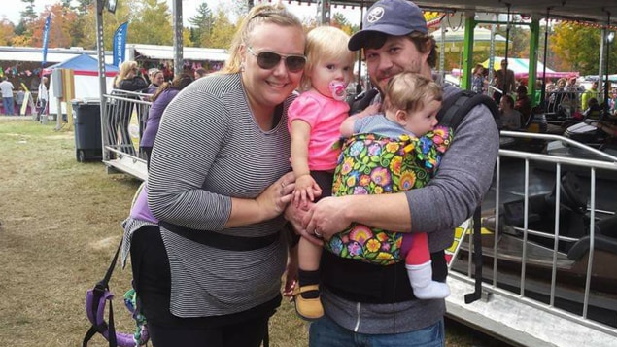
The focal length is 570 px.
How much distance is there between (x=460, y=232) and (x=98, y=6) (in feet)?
28.4

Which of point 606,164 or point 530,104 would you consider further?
point 530,104

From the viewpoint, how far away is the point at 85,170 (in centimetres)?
1082

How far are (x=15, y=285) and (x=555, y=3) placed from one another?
1211 centimetres

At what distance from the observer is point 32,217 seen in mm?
7456

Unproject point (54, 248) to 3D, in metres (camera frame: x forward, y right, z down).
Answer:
(6.15, -2.69, 0.80)

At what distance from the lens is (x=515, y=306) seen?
3.52 meters

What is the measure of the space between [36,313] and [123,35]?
1452 cm

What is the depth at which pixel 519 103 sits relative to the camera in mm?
11868

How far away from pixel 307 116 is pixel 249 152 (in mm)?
212

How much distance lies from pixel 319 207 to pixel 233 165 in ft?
1.14

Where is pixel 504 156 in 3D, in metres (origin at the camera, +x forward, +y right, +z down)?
(3.66, 1.28, -0.11)

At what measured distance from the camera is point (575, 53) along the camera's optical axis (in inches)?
1450

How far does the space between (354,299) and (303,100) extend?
0.63 metres

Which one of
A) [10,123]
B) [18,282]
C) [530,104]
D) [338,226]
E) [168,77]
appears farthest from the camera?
[10,123]

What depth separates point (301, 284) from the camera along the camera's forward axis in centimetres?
173

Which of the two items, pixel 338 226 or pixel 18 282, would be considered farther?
pixel 18 282

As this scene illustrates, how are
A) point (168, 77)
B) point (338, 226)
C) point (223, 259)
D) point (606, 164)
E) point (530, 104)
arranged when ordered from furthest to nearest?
1. point (168, 77)
2. point (530, 104)
3. point (606, 164)
4. point (223, 259)
5. point (338, 226)

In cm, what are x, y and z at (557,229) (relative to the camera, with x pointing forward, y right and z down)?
(323, 144, 33)

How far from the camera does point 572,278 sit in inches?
141

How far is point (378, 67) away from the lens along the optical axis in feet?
5.54

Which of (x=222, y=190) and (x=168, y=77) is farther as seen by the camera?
(x=168, y=77)

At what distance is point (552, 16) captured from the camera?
50.0 feet
